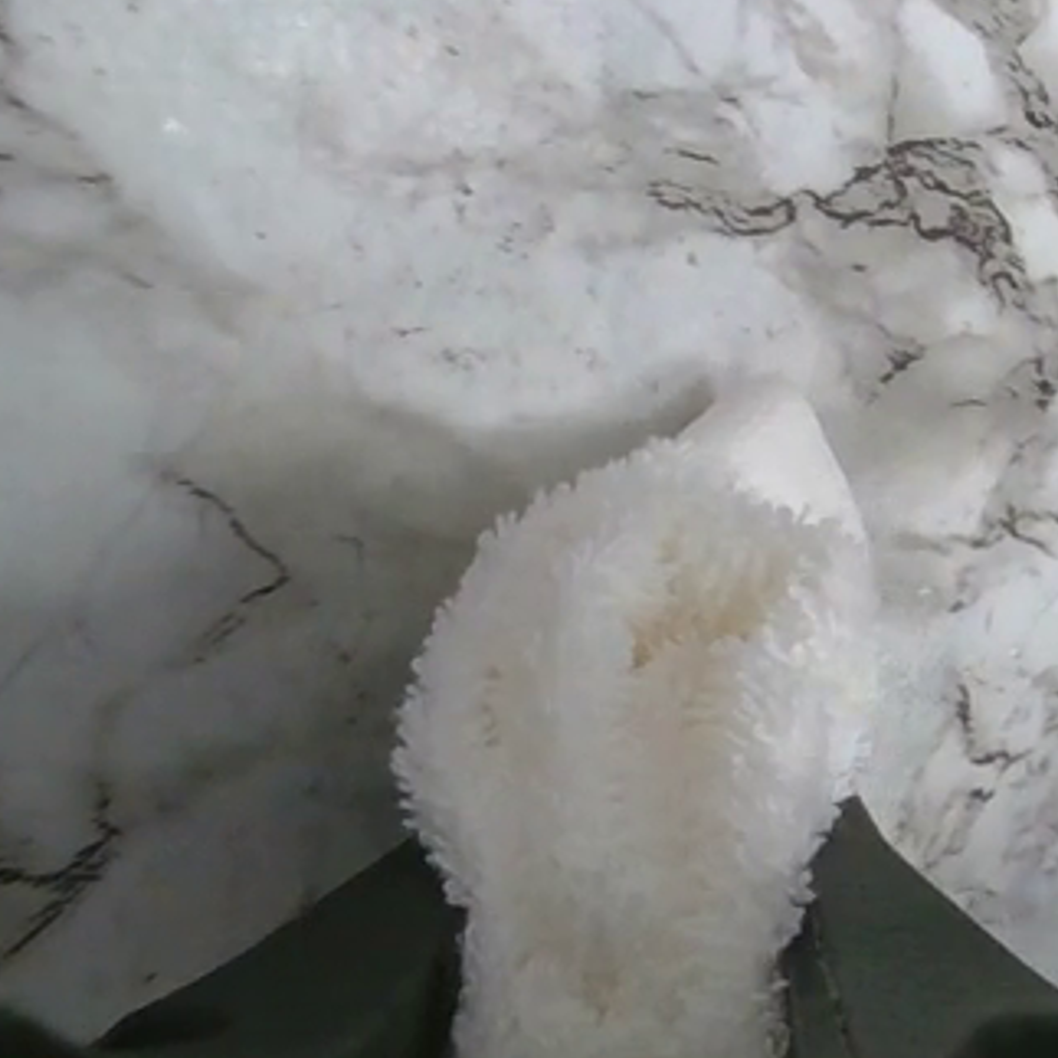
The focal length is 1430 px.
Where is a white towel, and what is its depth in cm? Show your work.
Pixel: (637, 705)
Edges: (419, 831), (804, 891)
Size in the image = √((804 − 419)² + (891 − 831)²) = 390 px
Actual size ≈ 2.8 cm
Distance = focal length × actual size ÷ size in the image = 1430 × 2.8 ÷ 390 = 10.3 cm
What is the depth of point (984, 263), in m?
0.180
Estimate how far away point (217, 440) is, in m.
0.115
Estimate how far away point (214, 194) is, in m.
0.108
